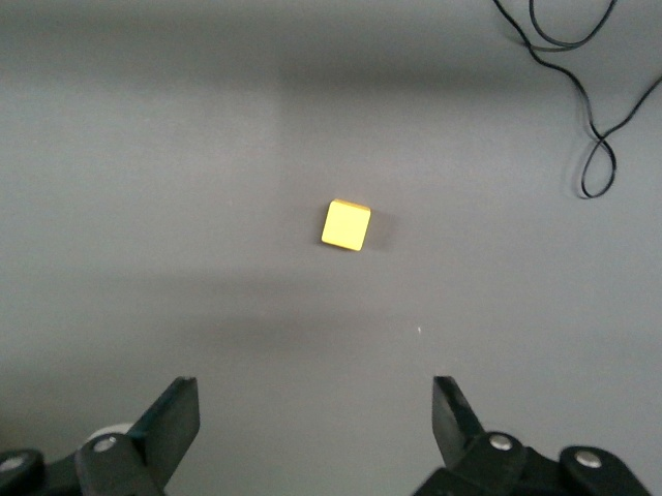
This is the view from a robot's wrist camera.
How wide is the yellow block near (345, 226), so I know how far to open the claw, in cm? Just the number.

5.4

